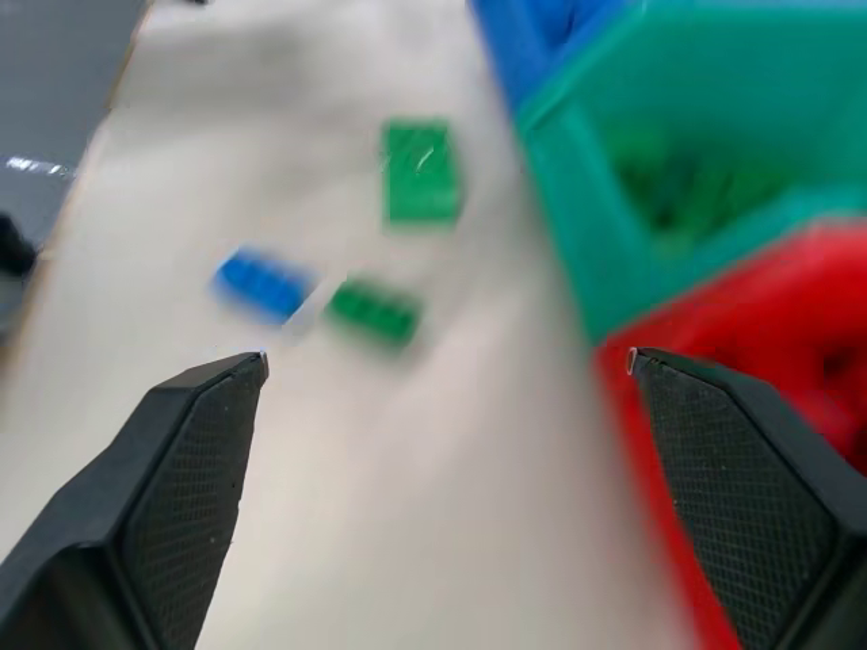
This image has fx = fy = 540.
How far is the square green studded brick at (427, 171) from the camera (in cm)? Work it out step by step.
Real size ≈ 3.2 cm
Edges: (384, 171), (457, 171)
Size in the image = 457 − 384 = 73 px
Depth = focal length × real size ÷ size in the image = 540 × 3.2 ÷ 73 = 23.7 cm
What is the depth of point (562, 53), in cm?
22.1
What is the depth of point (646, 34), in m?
0.199
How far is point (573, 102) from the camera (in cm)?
21.9
